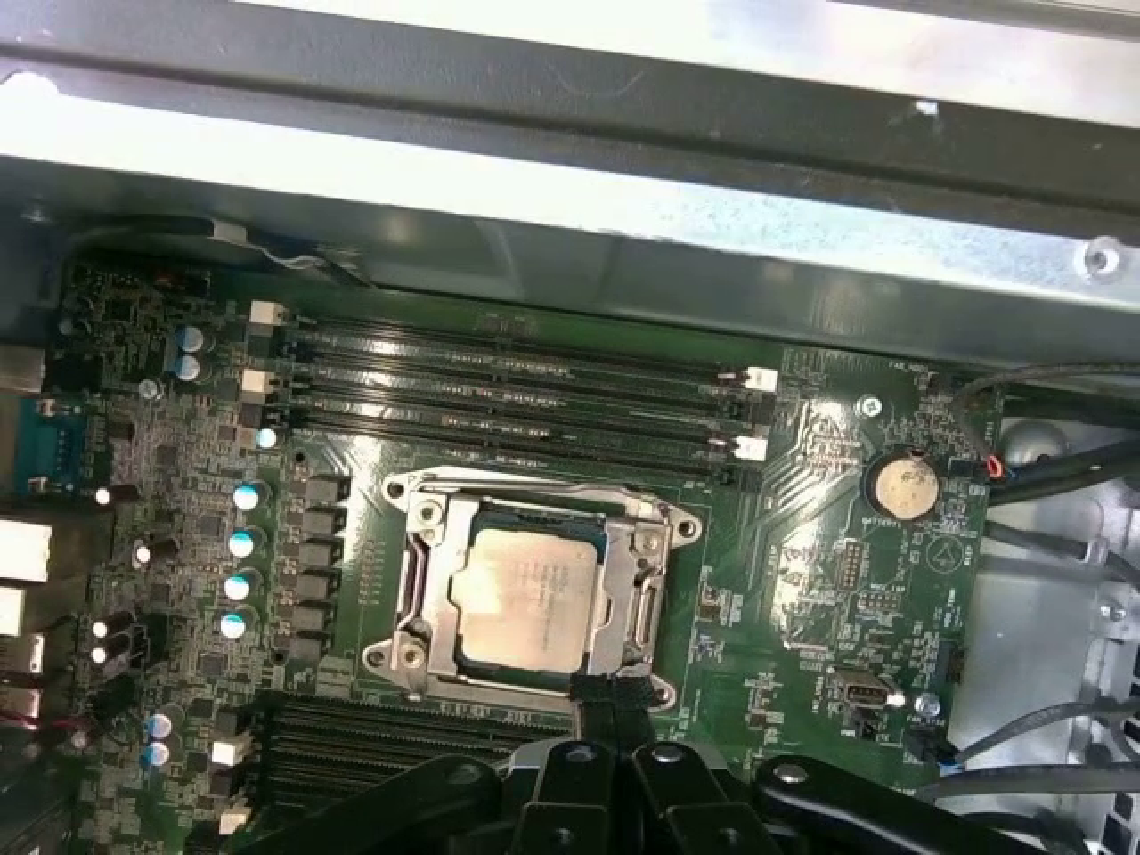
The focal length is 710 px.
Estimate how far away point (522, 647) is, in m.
0.22
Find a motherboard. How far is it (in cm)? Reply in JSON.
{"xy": [401, 512], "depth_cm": 22.9}
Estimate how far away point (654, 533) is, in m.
0.22
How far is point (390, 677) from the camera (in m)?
0.23
